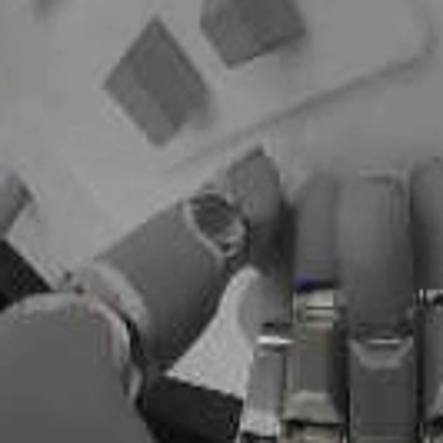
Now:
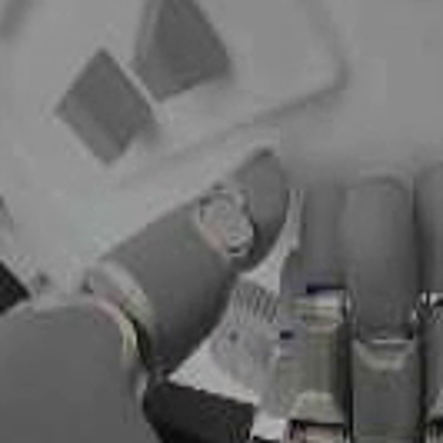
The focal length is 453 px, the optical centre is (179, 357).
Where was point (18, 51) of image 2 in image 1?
[57, 27]
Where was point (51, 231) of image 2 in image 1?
[84, 224]
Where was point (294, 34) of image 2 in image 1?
[379, 0]
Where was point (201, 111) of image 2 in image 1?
[268, 84]
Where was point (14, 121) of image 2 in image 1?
[49, 105]
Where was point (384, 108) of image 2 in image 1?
out of view
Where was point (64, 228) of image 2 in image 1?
[99, 220]
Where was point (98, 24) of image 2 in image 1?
out of view
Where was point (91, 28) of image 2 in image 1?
out of view
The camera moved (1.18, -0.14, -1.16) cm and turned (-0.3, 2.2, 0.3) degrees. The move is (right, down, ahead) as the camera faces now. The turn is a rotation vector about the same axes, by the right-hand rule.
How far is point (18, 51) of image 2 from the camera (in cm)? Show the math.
Same point in image 1: (57, 27)
Lens distortion: too large to triangulate
Estimated depth ≈ 15.1 cm
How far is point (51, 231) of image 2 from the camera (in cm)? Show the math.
Same point in image 1: (84, 224)
Lens distortion: too large to triangulate
Estimated depth ≈ 25.3 cm
